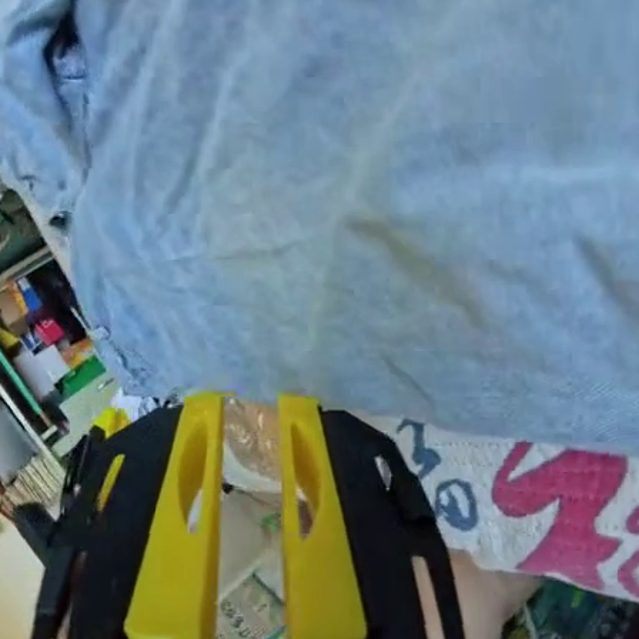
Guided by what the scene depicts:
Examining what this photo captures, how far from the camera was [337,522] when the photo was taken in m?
0.075

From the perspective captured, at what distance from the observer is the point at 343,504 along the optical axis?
0.079 metres

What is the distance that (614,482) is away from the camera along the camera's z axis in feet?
0.489

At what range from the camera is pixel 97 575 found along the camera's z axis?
0.055 meters

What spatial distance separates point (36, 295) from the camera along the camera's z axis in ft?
6.025

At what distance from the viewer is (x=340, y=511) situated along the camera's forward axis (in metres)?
0.077

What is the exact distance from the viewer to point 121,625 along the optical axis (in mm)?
48

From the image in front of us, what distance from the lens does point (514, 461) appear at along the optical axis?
0.628 ft

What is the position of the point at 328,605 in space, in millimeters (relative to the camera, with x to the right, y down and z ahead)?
(3, 48, 57)

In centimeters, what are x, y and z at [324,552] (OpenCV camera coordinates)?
(0.2, 4.3, 6.8)

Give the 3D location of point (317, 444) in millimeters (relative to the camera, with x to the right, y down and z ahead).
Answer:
(0, 30, 95)

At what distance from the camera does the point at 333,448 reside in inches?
3.72
